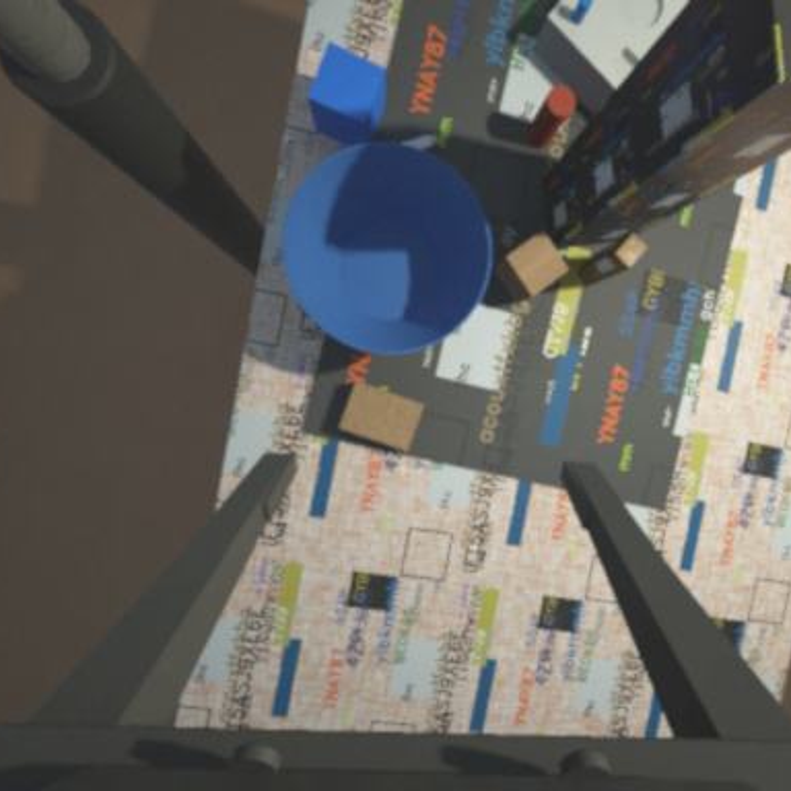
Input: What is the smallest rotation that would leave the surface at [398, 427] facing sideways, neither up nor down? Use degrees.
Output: 90°
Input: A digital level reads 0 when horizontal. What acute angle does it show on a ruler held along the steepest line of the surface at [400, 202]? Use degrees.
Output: 62°
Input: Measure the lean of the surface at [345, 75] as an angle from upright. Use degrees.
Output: 90°
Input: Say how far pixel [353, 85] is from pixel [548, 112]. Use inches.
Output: 6.7 inches
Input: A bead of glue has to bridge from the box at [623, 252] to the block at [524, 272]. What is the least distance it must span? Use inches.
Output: 1.1 inches
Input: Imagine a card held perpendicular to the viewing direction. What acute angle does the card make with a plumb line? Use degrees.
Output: 87°
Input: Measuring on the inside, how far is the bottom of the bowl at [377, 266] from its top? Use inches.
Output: 2.8 inches
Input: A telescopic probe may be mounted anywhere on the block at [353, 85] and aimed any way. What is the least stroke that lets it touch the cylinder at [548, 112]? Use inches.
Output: 5.6 inches
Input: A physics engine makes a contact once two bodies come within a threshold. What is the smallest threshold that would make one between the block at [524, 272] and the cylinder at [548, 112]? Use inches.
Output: 3.8 inches
